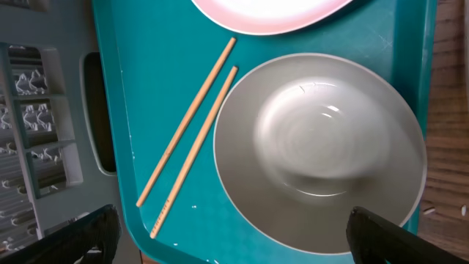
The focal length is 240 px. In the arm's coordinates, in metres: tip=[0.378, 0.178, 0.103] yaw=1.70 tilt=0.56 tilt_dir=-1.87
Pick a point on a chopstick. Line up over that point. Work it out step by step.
Chopstick: pixel (214, 72)
Going straight down, the gripper lands at: (300, 152)
Error right in the image: about -0.081 m
Error up in the image: about 0.061 m
Image right, in the arm's axes = (cos(yaw), sin(yaw)) = (cos(1.70), sin(1.70)) = (-0.129, 0.992)
Image up, in the arm's axes = (-sin(yaw), cos(yaw)) = (-0.992, -0.129)
Move = error right * image right + error up * image up = -0.081 * (-0.129, 0.992) + 0.061 * (-0.992, -0.129) = (-0.050, -0.088) m
Target = tip + move = (0.378, 0.178) + (-0.050, -0.088) = (0.328, 0.090) m
Length of the move = sqrt((-0.050)^2 + (-0.088)^2) = 0.101 m
Lined up before the move (within 0.02 m)? 0.101 >= 0.02, so no
